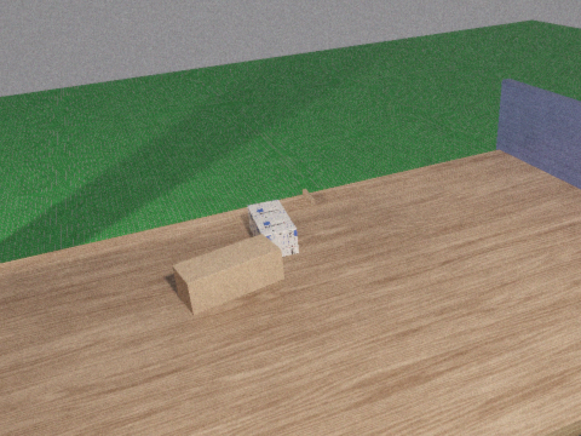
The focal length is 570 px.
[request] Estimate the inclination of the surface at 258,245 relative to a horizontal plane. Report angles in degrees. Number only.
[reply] 0
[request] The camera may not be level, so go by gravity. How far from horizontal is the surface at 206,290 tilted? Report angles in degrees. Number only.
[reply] 90
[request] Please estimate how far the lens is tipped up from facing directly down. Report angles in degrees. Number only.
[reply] 62
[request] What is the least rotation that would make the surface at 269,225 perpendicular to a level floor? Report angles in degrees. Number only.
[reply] 90
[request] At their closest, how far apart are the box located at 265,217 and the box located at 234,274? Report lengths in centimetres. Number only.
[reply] 0.7
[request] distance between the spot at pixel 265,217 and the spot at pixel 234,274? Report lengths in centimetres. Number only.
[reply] 16.9
